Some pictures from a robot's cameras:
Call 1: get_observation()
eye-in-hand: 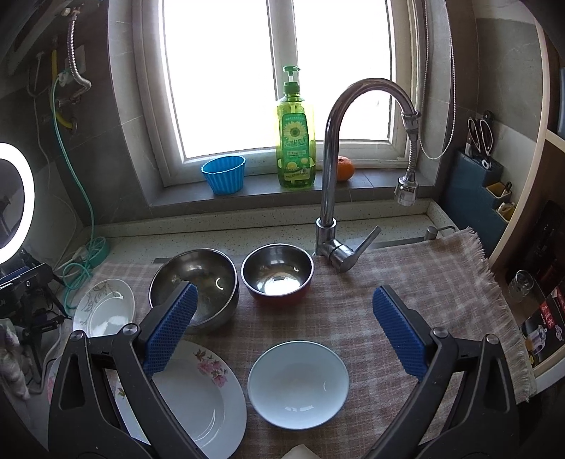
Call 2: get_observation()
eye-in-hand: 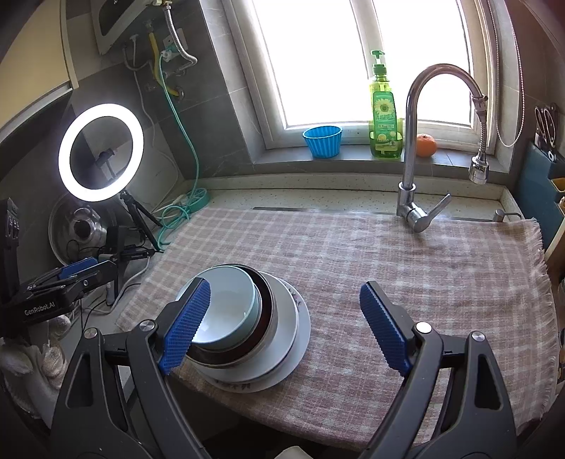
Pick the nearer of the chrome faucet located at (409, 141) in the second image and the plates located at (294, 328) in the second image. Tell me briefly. Should be the plates.
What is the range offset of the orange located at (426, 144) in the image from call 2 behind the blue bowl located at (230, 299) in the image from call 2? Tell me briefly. It's 21.8 cm deeper.
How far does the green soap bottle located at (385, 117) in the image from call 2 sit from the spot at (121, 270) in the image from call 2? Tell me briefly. That's roughly 81.8 cm.
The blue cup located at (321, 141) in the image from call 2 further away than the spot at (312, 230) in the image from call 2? yes
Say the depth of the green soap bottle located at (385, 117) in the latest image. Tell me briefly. Roughly 43.9 cm from the viewpoint.
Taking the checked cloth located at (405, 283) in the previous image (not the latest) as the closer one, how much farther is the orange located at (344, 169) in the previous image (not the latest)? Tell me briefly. That's about 16.2 cm.
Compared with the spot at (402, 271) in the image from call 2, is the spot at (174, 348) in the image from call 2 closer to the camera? yes
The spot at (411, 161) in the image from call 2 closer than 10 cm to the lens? no
